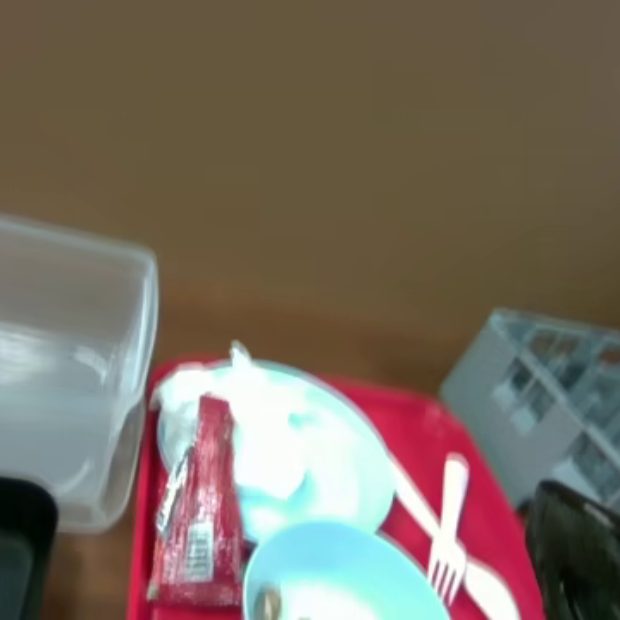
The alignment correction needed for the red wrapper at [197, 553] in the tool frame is 37 millimetres left and 197 millimetres down.
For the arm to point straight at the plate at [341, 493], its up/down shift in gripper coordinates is 240 millimetres down.
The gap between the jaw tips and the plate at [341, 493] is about 352 millimetres.
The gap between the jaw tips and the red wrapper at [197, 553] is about 255 millimetres.
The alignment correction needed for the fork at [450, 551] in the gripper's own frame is 131 millimetres right and 247 millimetres down.
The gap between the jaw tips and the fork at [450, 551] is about 345 millimetres.
